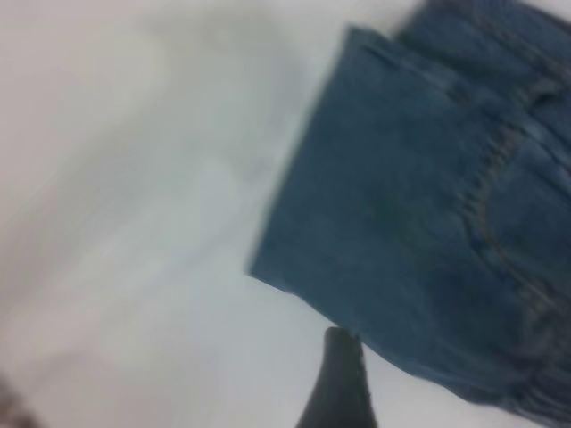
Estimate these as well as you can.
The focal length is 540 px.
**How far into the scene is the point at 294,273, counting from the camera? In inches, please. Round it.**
15in.

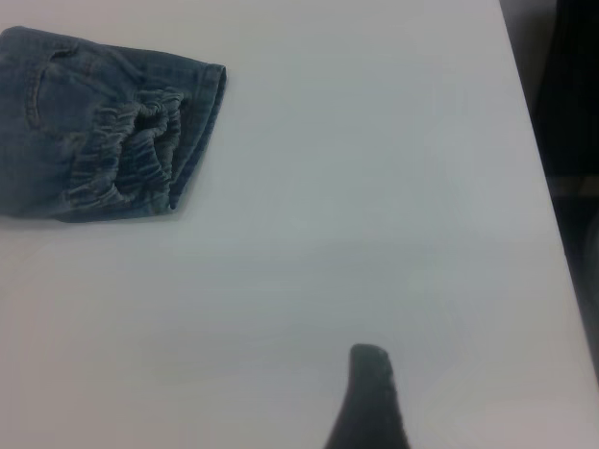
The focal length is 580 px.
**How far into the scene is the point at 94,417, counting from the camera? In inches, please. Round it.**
16in.

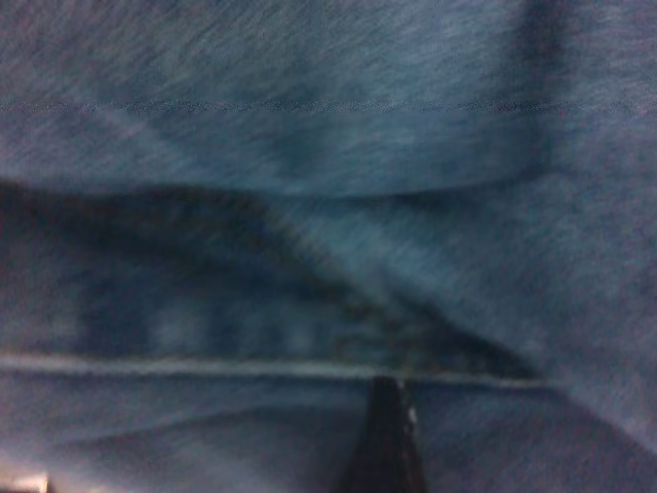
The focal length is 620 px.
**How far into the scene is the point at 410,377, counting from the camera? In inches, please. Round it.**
5in.

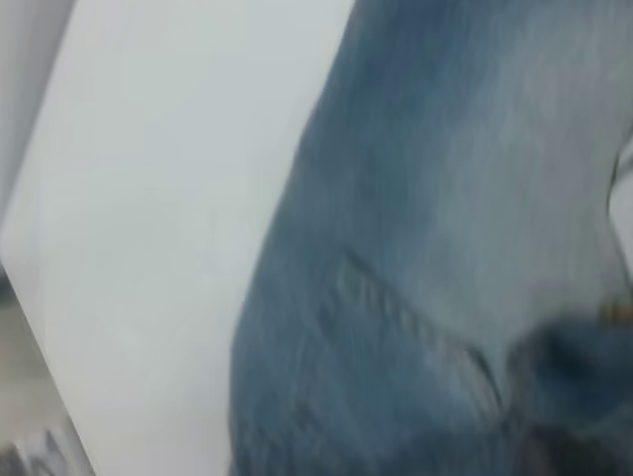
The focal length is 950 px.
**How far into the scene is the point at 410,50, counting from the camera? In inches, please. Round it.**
12in.

